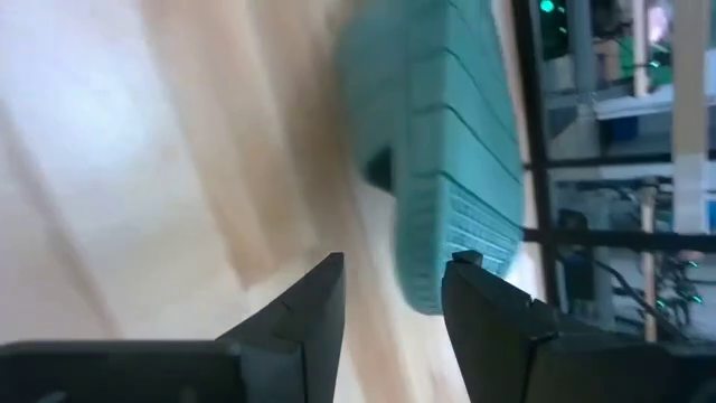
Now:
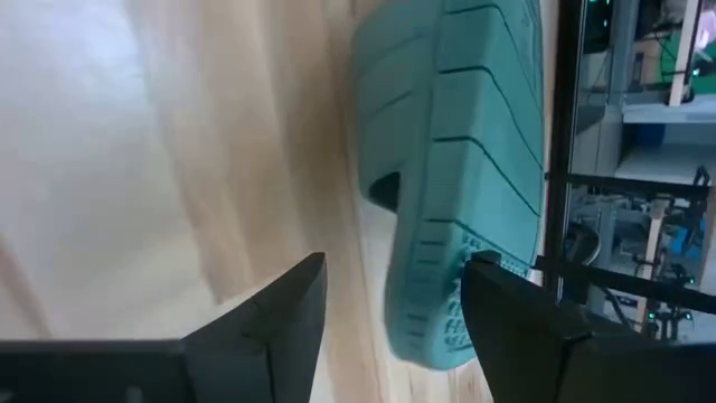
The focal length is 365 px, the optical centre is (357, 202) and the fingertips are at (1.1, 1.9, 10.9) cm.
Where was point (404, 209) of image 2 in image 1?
[399, 183]
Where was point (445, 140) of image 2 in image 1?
[424, 112]
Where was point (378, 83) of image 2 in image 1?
[363, 79]
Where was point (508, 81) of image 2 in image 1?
[472, 65]
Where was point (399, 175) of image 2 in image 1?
[390, 149]
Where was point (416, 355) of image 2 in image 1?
[430, 306]
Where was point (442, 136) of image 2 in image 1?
[420, 105]
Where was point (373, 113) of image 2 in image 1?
[362, 104]
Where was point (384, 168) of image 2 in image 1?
[375, 146]
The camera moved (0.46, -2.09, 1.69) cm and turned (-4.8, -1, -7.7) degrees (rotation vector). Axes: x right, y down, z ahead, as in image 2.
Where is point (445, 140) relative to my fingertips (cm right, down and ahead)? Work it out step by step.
In image 1: (424, 112)
Lens distortion: small
Corrected for the turn = (424, 112) rotated by (4.8, 1, 7.7) degrees = (446, 89)
Disparity in y = 89 - 140 = -51 px
Pixels from centre = 89 - 202 = -113 px
Depth = (focal length * move down - pixels from centre * move ahead) / disparity = (365 * (-2.09) - (-113) * 1.69) / (-51) = (-762.85 - (-190.97)) / (-51) = -571.88 / (-51) = 11.2 cm
Right of the camera = (x - centre x) * depth / focal length = (445 - 357) * 11.2 / 365 = 2.7 cm
Down from the camera = (y - centre y) * depth / focal length = (140 - 202) * 11.2 / 365 = -1.9 cm
From the fingertips = (right, down, depth) - fingertips = (2.7, -1.9, 11.2) - (1.1, 1.9, 10.9) = (1.6, -3.8, 0.3) cm
Between the fingers? no
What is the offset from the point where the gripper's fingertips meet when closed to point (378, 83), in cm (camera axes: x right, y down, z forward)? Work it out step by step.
In image 1: (363, 79)
Lens distortion: small
Corrected for the turn = (363, 79) rotated by (4.8, 1, 7.7) degrees = (389, 46)
Disparity in y = 46 - 83 = -37 px
Pixels from centre = 46 - 202 = -156 px
Depth = (focal length * move down - pixels from centre * move ahead) / disparity = (365 * (-2.09) - (-156) * 1.69) / (-37) = (-762.85 - (-263.64)) / (-37) = -499.21 / (-37) = 13.5 cm
Right of the camera = (x - centre x) * depth / focal length = (378 - 357) * 13.5 / 365 = 0.8 cm
Down from the camera = (y - centre y) * depth / focal length = (83 - 202) * 13.5 / 365 = -4.4 cm
From the fingertips = (right, down, depth) - fingertips = (0.8, -4.4, 13.5) - (1.1, 1.9, 10.9) = (-0.3, -6.3, 2.6) cm
Between the fingers? no
